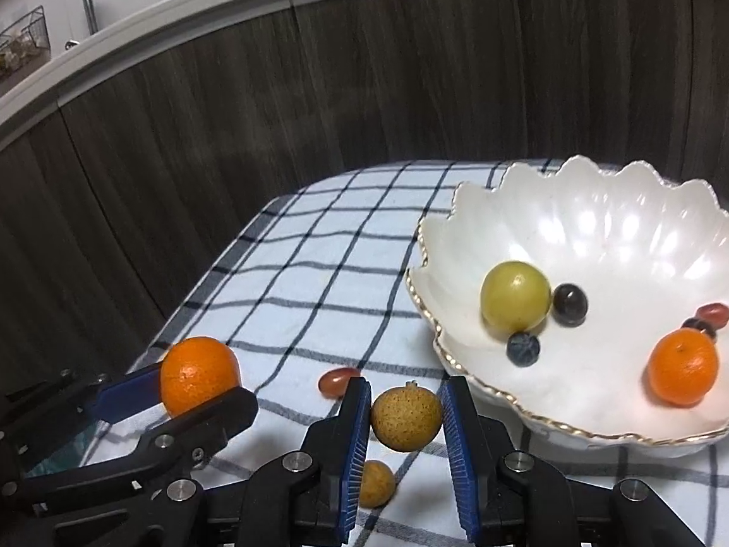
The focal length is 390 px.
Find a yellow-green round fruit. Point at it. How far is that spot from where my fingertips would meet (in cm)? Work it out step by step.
Where the fingertips would meet: at (409, 390), depth ≈ 12.9 cm
Yellow-green round fruit: at (514, 288), depth ≈ 23.7 cm
Ahead = object depth - fingertip depth = 23.7 - 12.9 = 10.8 cm
Right of the fingertips ≈ 6.7 cm
Down from the fingertips ≈ -3.3 cm
Distance = √(ahead² + right² + down²) = √(10.8² + 6.7² + (-3.3)²) = 13.1 cm
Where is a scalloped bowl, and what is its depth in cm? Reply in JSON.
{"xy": [651, 251], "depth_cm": 29.1}
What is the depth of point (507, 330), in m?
0.245
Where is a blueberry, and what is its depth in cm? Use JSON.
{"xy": [570, 305], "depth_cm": 24.6}
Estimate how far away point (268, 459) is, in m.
0.213
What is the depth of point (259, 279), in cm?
36.5
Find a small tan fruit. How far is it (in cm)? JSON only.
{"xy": [377, 490], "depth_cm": 17.7}
